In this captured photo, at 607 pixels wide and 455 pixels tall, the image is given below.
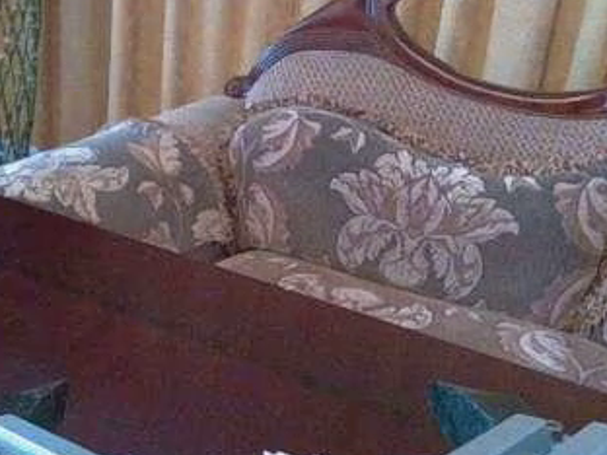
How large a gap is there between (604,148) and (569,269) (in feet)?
0.790

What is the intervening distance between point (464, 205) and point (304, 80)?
44.3 centimetres

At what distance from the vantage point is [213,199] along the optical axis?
4.594 feet

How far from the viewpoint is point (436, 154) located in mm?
1398

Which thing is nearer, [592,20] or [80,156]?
[80,156]

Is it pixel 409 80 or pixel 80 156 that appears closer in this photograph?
pixel 80 156

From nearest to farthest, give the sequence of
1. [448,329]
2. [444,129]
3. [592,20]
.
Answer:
[448,329], [444,129], [592,20]

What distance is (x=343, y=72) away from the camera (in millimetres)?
1557

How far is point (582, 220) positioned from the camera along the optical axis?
1295mm

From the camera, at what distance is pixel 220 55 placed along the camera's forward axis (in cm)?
234.8

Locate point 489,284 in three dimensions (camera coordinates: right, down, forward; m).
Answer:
(0.303, 0.094, 1.305)

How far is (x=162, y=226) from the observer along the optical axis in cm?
127.9

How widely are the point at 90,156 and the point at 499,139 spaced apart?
743mm

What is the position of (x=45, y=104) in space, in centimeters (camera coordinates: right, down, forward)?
(-92.5, -44.5, 264.6)

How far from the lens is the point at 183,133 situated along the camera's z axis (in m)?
1.459

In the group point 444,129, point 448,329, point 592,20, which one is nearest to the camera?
point 448,329

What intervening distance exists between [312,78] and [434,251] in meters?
0.465

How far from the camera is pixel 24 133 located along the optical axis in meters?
1.983

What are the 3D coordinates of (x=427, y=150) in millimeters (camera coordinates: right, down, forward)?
(217, -138, 1399)

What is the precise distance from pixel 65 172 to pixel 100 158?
93 mm

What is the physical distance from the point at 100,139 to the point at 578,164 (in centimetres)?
83.0

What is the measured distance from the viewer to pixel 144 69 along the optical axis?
2.455 m
